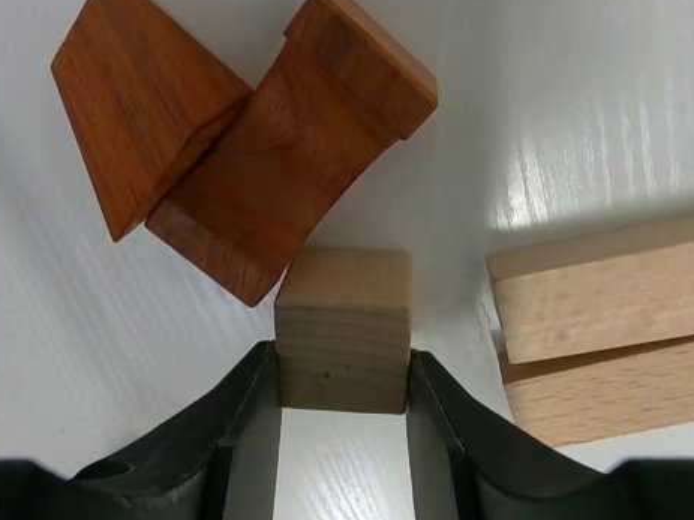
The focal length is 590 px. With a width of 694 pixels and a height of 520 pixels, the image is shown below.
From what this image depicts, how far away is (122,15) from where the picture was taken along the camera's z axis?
12.3 cm

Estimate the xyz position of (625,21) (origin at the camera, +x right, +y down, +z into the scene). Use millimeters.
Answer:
(58, -50, 123)

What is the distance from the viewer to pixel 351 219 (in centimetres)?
14.9

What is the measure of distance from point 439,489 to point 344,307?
0.050 metres

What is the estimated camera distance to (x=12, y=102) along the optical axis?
0.146 m

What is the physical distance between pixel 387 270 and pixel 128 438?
0.357 ft

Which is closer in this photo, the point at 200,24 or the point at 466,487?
the point at 466,487

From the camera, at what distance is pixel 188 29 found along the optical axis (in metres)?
0.134

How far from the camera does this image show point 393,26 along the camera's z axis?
12.9 centimetres

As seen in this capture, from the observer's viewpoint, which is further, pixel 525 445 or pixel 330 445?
pixel 330 445

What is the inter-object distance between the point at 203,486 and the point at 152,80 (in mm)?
79

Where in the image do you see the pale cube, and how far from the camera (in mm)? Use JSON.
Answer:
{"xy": [342, 303], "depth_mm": 128}

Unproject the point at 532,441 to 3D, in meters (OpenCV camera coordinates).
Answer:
(0.027, 0.027, 0.085)

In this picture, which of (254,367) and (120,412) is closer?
(254,367)

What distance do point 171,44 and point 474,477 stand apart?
3.99 inches

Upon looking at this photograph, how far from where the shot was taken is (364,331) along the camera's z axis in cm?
12.9

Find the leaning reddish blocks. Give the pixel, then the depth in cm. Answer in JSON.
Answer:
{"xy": [258, 165], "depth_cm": 13.3}

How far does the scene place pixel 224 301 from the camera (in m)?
0.164

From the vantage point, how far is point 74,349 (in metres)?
0.177
